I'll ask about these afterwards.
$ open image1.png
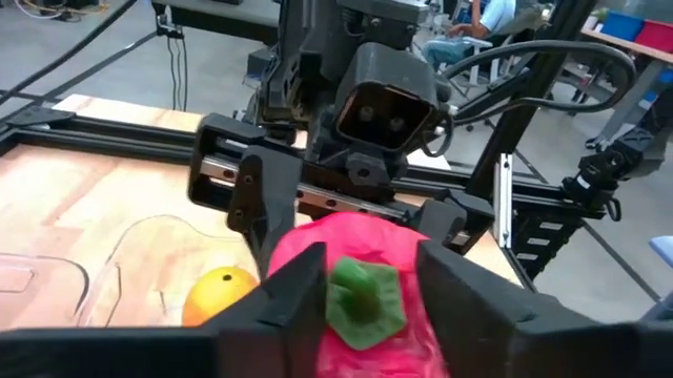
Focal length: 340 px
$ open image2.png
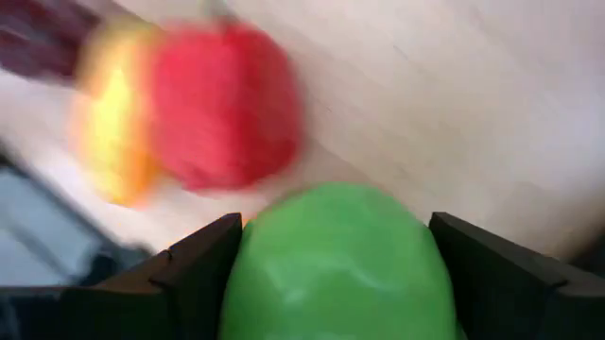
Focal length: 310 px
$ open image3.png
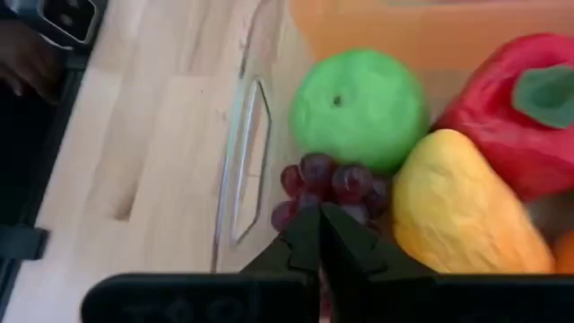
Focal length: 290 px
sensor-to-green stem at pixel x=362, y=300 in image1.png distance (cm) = 10
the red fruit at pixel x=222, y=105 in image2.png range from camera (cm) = 14
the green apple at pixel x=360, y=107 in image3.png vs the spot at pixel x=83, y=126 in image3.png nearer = green apple at pixel x=360, y=107 in image3.png
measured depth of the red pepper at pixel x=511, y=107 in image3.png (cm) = 13
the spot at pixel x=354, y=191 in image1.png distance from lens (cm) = 20
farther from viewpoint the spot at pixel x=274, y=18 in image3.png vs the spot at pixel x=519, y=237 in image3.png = spot at pixel x=274, y=18 in image3.png
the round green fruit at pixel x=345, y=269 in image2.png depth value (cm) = 7
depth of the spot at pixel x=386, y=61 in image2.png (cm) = 18
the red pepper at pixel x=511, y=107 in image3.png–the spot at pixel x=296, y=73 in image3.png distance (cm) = 15
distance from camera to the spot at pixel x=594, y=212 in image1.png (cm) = 63
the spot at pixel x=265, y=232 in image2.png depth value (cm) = 9
